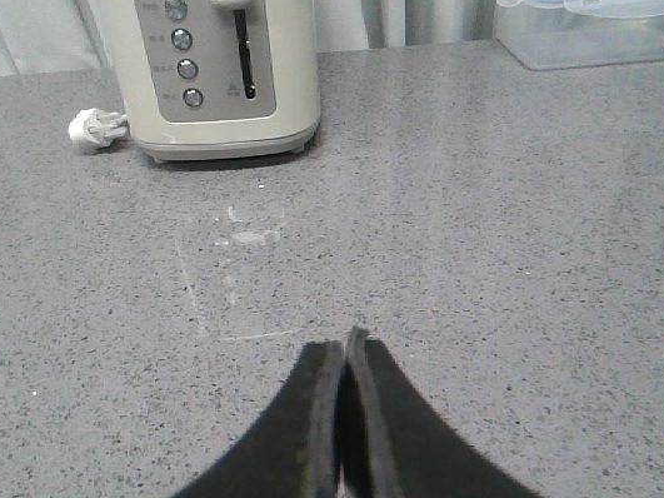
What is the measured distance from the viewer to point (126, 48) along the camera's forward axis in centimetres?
42.0

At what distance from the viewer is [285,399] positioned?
9.4 centimetres

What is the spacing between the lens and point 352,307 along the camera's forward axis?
1.140 feet

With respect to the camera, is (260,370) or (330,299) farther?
(330,299)

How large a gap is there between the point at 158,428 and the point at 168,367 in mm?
38

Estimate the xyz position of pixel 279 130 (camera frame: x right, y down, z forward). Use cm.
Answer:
(-3.9, -8.9, 46.1)

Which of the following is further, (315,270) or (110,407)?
(315,270)

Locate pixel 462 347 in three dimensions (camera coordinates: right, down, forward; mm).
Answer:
(68, 51, 319)

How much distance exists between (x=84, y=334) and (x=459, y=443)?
0.30 m

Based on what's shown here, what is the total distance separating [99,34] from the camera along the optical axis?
2.150 feet

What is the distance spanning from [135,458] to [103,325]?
0.311ft

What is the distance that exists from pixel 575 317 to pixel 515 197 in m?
0.12

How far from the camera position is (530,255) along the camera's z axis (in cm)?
37.7

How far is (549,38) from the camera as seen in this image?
589 mm

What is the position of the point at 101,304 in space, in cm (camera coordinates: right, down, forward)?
(-13.4, 3.2, 36.2)

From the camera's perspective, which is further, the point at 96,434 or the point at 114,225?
the point at 114,225

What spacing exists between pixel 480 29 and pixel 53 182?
1.643 ft

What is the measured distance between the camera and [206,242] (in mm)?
407

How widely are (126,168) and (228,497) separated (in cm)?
46.2

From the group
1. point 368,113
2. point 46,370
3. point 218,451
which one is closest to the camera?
point 218,451

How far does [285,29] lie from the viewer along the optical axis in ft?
1.37

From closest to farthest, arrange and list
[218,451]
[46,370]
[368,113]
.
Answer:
1. [218,451]
2. [46,370]
3. [368,113]

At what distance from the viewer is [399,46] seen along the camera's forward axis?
692mm
